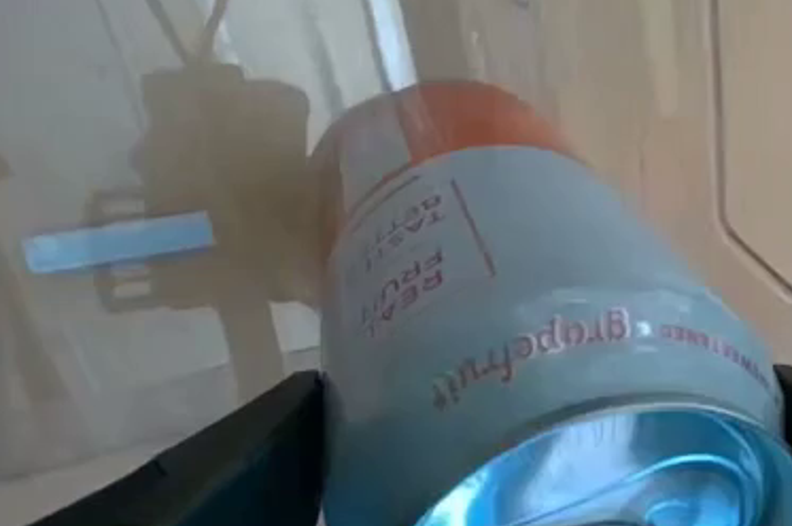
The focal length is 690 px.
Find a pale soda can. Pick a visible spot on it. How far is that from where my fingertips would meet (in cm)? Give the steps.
Where the fingertips would meet: at (550, 413), depth ~ 10.9 cm
Pale soda can: at (565, 493), depth ~ 8.4 cm
Ahead = object depth - fingertip depth = 8.4 - 10.9 = -2.5 cm
Right of the fingertips ~ -0.1 cm
Down from the fingertips ~ 0.6 cm
Total distance = sqrt(ahead**2 + right**2 + down**2) = sqrt((-2.5)**2 + (-0.1)**2 + 0.6**2) = 2.6 cm
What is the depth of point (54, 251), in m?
0.18
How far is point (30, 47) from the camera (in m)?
0.17
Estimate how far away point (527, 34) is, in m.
0.20
